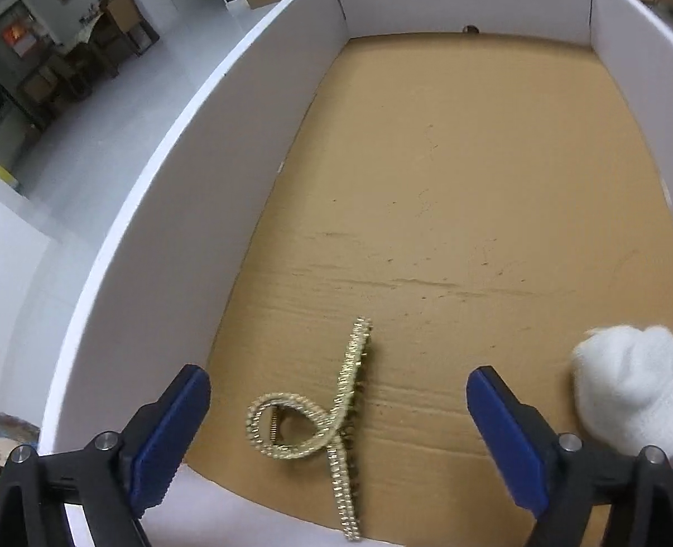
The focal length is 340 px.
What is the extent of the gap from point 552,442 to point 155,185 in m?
0.18

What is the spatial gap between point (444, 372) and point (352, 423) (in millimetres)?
50

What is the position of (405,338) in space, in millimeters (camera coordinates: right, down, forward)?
(34, 32, 163)

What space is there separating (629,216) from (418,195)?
0.445ft

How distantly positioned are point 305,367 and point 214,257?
8.3cm

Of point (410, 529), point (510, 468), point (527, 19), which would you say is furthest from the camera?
point (527, 19)

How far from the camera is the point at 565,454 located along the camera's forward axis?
0.196 feet

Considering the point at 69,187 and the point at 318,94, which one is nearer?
the point at 318,94

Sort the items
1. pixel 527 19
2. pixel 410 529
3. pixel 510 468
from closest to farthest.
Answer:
pixel 510 468 → pixel 410 529 → pixel 527 19

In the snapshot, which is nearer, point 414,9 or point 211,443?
point 211,443

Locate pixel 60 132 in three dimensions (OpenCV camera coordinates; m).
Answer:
(-2.838, -1.460, 2.452)

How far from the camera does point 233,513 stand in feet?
0.46

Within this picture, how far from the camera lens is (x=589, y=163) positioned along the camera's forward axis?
0.17m

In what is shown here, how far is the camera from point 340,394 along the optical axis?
0.15 meters

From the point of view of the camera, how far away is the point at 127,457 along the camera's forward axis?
0.06m

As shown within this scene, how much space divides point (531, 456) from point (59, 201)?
2.59 metres

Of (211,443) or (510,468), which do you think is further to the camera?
(211,443)

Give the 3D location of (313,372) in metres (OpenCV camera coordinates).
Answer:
(-0.011, 0.050, 0.168)

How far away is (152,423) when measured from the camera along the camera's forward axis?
0.241ft

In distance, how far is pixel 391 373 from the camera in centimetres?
15.8

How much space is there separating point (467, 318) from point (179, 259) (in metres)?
0.15

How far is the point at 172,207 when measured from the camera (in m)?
0.16

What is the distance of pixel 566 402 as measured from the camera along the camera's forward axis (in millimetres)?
124
